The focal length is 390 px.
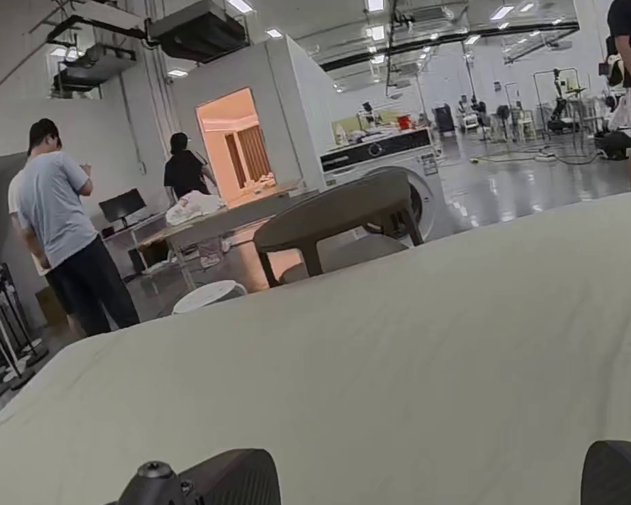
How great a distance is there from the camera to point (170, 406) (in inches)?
24.30

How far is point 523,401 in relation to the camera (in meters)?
0.345

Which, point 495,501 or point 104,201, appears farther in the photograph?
point 104,201

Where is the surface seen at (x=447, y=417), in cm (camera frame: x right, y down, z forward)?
(13.4, 17.9, 37.3)

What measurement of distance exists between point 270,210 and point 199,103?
18.918 feet

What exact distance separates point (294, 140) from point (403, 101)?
2322 mm

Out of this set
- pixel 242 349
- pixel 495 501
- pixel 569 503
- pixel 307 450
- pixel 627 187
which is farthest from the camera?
pixel 627 187

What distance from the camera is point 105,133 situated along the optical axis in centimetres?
610.7

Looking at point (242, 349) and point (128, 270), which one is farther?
point (128, 270)

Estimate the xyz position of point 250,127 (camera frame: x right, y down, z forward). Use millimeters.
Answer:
(-1311, -2323, 7146)

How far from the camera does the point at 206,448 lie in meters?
0.475

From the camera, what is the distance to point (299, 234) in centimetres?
119.2

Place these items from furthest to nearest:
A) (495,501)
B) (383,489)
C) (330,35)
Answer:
(330,35) → (383,489) → (495,501)

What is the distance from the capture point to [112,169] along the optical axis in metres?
6.181

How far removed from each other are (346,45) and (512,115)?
144.56 inches

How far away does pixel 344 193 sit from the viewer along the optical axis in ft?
3.746

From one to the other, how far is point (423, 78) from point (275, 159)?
3253 mm

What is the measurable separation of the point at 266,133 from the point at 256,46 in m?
1.587

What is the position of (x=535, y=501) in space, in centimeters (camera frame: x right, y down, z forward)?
(16.5, 20.6, 23.4)

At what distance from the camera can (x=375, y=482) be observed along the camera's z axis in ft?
1.077

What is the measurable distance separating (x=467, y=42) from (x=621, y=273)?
7.728 meters

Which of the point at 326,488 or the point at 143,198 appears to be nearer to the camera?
the point at 326,488

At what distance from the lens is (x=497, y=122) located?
257.63 inches
